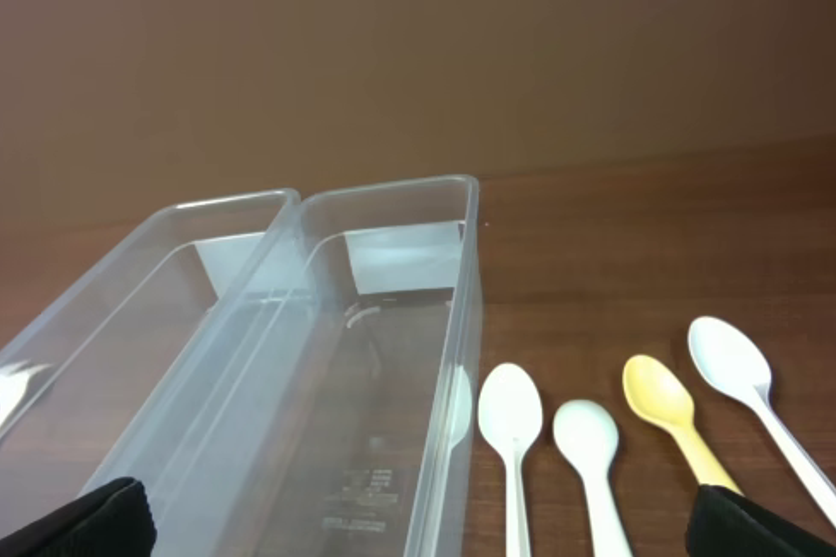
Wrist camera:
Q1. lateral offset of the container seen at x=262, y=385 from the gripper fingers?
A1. Left by 11 centimeters

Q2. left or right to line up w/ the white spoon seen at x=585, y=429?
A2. Right

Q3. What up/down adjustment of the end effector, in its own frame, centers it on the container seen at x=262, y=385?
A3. Down by 13 centimeters

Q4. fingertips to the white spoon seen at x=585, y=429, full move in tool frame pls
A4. Right by 9 centimeters, down by 12 centimeters, forward by 18 centimeters

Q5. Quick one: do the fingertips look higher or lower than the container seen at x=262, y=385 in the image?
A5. Lower

